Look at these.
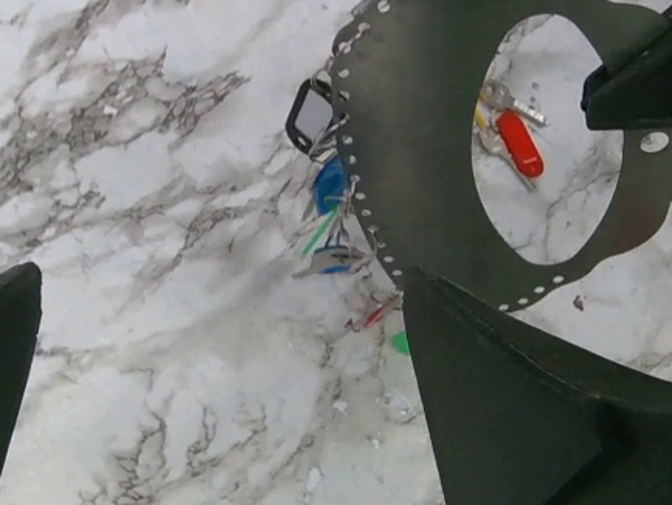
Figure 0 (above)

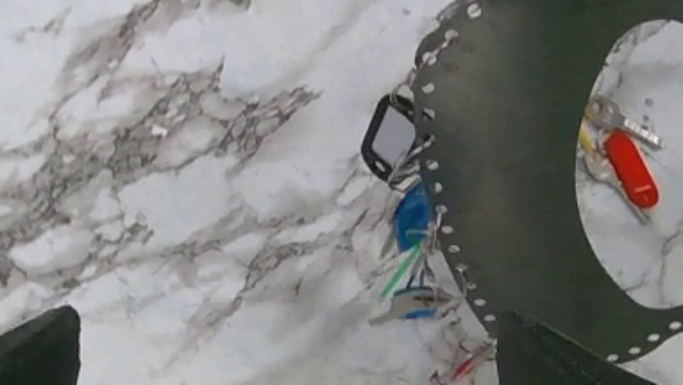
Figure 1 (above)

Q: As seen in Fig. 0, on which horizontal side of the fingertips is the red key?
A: right
